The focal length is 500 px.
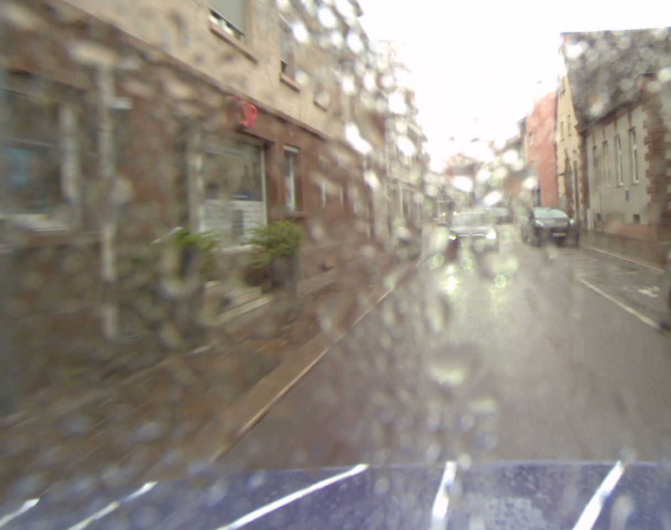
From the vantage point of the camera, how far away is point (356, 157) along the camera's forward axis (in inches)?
658

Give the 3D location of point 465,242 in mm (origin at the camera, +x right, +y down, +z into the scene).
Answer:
(4304, -691, 15949)

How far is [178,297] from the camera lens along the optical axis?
236 inches

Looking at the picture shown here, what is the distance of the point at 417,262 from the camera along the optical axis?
15606 mm

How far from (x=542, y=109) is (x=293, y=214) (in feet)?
112

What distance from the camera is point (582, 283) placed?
32.5 ft

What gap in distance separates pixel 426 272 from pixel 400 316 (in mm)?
5390

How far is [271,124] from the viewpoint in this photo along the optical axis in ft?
33.6

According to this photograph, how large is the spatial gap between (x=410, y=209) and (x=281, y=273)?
21.8m

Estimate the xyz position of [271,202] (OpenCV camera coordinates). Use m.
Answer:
(-1.14, -1.26, 10.44)

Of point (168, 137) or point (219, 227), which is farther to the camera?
point (219, 227)

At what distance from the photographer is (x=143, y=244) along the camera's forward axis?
657 centimetres

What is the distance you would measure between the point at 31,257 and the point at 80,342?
1.03 metres

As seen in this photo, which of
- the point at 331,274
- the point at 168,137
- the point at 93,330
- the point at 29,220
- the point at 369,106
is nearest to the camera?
the point at 29,220

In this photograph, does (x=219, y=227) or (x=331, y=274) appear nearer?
(x=219, y=227)

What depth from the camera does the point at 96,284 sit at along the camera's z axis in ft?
17.2

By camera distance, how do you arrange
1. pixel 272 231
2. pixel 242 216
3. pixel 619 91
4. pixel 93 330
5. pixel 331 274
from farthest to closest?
pixel 619 91 > pixel 331 274 > pixel 272 231 > pixel 242 216 > pixel 93 330

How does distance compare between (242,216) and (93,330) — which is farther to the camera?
(242,216)

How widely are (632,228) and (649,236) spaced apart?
6.72ft

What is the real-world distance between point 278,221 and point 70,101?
17.2 ft

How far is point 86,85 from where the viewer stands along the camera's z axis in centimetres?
511

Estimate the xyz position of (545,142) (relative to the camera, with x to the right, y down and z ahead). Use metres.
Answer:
(17.49, -10.10, 38.33)

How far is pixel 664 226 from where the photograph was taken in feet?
52.1
